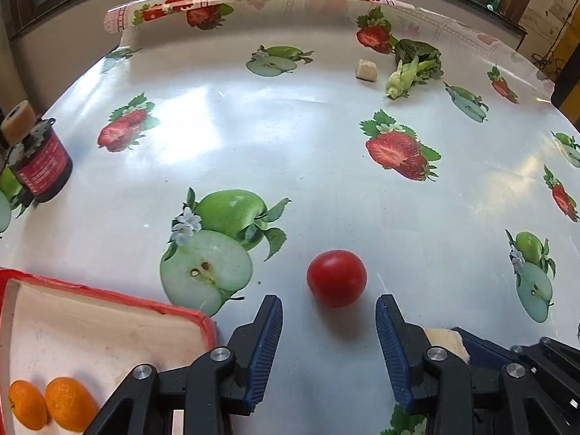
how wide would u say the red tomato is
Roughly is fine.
3 cm
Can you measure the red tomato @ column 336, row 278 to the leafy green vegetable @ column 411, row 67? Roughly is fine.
28 cm
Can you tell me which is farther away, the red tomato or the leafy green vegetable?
the leafy green vegetable
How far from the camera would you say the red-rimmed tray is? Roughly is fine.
12 cm
